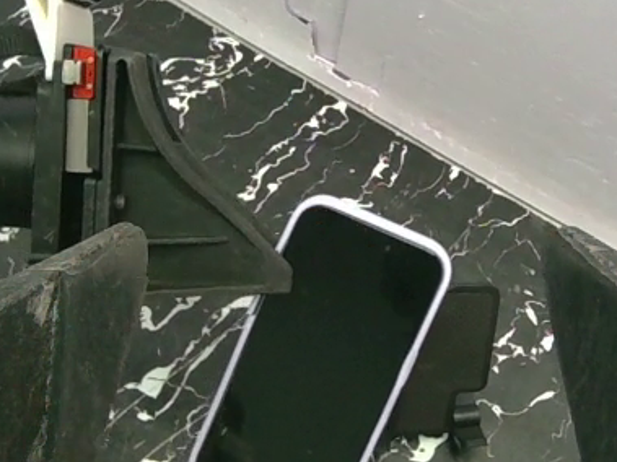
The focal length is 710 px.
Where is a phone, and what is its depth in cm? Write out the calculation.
Position in the image: (332, 337)
Opposite edges: (242, 333), (395, 401)
Size in pixels = √((395 − 242)² + (401 − 333)²) = 167 px
True size ≈ 7.6 cm
Depth = focal length × true size / size in pixels = 710 × 7.6 / 167 = 32.3 cm
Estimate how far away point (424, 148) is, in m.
0.55
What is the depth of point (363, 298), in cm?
31.3
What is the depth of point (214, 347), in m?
0.42
